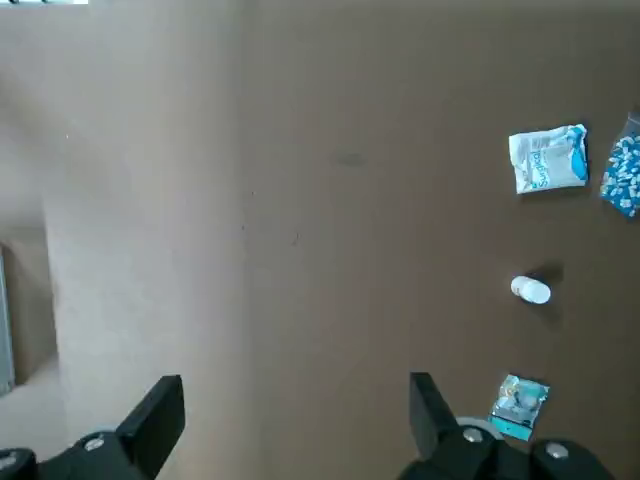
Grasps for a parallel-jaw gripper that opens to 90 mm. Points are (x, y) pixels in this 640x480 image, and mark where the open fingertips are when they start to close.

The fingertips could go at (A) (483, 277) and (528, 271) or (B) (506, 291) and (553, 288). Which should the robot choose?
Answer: B

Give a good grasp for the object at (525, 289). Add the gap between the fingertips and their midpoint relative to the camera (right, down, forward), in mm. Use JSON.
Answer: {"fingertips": [[521, 304], [536, 273]], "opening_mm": 52, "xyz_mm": [316, 72, 585]}

